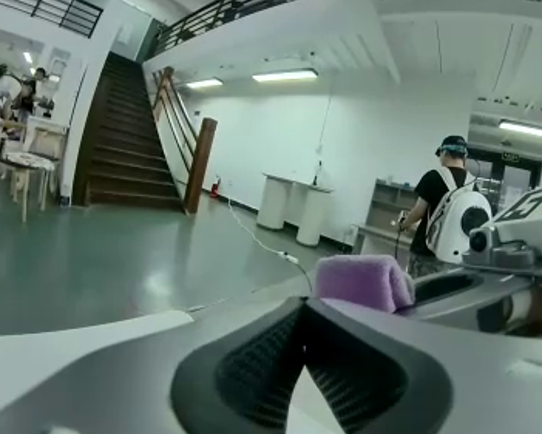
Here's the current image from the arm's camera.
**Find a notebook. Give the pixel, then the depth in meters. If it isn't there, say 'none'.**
none

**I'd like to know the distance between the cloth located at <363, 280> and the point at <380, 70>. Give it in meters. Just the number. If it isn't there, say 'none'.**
3.64

